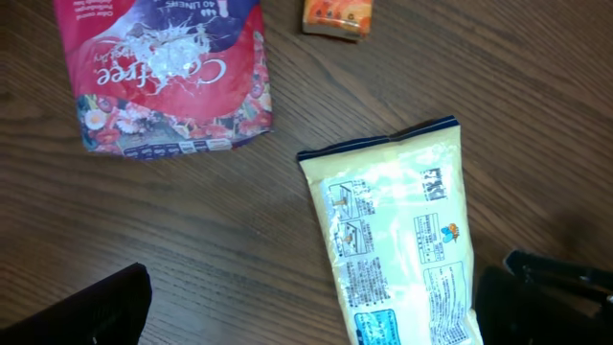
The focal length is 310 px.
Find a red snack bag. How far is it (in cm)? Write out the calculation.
Pixel: (169, 71)
Edges: (70, 82), (266, 64)
Size in the image = sqrt((266 - 70)**2 + (82 - 64)**2) = 197 px
Physical size ~ 12.7 cm
Depth = focal length * physical size / size in the image = 310 * 12.7 / 197 = 20.0 cm
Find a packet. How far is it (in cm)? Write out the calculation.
Pixel: (402, 239)
Edges: (329, 262), (468, 229)
Size in the image = sqrt((468 - 329)**2 + (262 - 229)**2) = 143 px
Physical size ~ 12.0 cm
Depth = focal length * physical size / size in the image = 310 * 12.0 / 143 = 26.0 cm
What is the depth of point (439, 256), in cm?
25.6
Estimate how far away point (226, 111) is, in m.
0.21
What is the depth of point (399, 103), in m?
0.28
